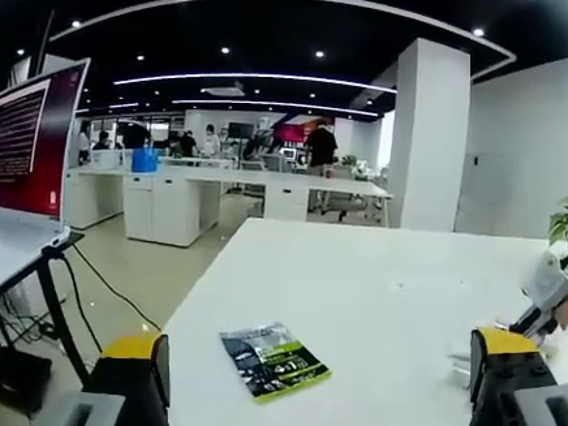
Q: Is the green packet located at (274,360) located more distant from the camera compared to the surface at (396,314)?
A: no
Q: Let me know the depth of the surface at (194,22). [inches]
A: around 114.4 in
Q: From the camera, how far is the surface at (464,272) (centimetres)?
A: around 69.5 cm
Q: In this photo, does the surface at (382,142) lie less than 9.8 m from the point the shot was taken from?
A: yes
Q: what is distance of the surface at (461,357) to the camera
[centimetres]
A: around 34.5 cm
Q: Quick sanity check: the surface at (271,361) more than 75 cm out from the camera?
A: no
